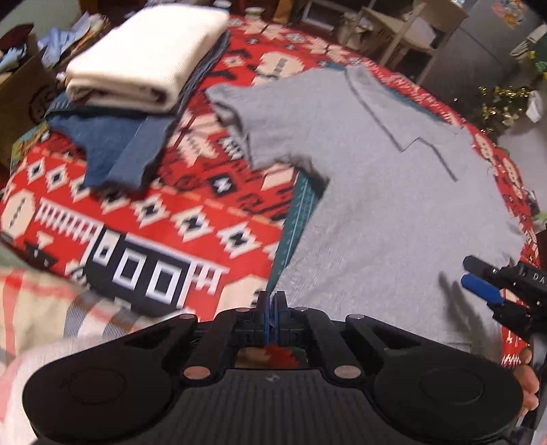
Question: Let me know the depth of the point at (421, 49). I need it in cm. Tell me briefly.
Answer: The point at (421, 49) is at a depth of 89.3 centimeters.

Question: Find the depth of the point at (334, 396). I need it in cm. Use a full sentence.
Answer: From where the picture was taken, the point at (334, 396) is about 4.9 centimeters away.

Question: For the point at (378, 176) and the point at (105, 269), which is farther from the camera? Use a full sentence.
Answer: Measured from the camera, the farther of the point at (378, 176) and the point at (105, 269) is the point at (378, 176).

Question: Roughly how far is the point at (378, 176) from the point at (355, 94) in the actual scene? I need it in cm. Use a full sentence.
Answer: Going straight from the point at (378, 176) to the point at (355, 94) covers 15.7 centimeters.

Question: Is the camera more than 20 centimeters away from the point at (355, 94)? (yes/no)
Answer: Yes

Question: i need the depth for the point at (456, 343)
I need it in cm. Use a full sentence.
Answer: The camera sees the point at (456, 343) at a depth of 22.1 centimeters.

